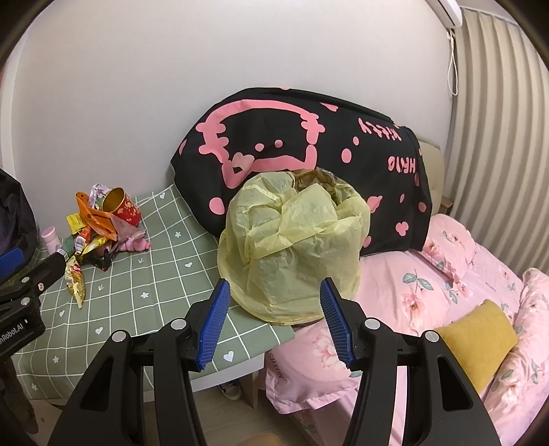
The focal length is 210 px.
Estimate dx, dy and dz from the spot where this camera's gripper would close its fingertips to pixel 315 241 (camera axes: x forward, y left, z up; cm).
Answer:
(12.2, -4.8, 2.3)

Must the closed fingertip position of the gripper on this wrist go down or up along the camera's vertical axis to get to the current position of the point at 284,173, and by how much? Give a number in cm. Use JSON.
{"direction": "up", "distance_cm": 13.1}

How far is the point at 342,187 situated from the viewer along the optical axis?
0.347m

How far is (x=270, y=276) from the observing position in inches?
10.42

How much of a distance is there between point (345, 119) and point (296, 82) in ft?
0.611

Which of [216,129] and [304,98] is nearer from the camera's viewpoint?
[216,129]

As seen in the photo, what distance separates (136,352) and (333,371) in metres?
0.415

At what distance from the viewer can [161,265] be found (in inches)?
14.36

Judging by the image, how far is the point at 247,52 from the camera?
16.03 inches

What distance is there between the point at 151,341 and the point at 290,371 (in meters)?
0.395

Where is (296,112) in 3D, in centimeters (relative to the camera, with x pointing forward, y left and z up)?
(47.5, -5.4, 29.7)

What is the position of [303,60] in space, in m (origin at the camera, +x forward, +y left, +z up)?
(0.483, -0.087, 0.512)

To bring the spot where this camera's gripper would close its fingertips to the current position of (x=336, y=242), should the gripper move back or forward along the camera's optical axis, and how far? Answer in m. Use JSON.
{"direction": "forward", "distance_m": 0.126}

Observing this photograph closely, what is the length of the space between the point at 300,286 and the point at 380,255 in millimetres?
542

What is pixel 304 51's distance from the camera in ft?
1.534

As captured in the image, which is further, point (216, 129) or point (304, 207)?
point (216, 129)

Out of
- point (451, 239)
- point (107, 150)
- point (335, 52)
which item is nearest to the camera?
point (107, 150)

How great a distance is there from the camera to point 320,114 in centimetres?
51.3

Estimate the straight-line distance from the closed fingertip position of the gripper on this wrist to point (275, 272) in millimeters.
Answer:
135

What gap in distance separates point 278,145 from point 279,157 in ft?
0.093

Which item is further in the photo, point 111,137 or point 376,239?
point 376,239

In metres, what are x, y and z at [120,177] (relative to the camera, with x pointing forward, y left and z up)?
(0.420, 0.389, 0.132)

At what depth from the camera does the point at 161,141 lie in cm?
43.6

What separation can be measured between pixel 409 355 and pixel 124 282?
0.417 m

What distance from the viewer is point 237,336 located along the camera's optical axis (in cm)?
26.7

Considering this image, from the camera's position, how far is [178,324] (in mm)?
77

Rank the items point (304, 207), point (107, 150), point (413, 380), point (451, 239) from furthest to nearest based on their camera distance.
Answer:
1. point (451, 239)
2. point (107, 150)
3. point (304, 207)
4. point (413, 380)
